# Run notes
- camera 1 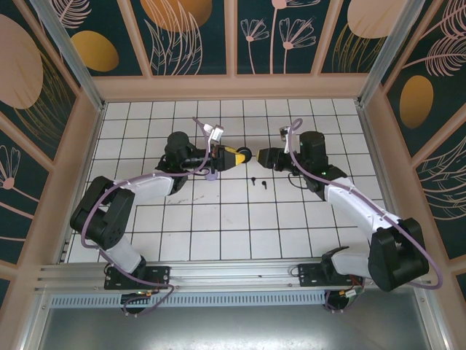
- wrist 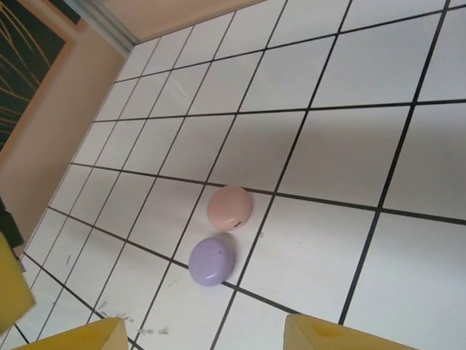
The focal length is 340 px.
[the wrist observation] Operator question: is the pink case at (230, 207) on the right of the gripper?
yep
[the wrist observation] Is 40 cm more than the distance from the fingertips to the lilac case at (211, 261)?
yep
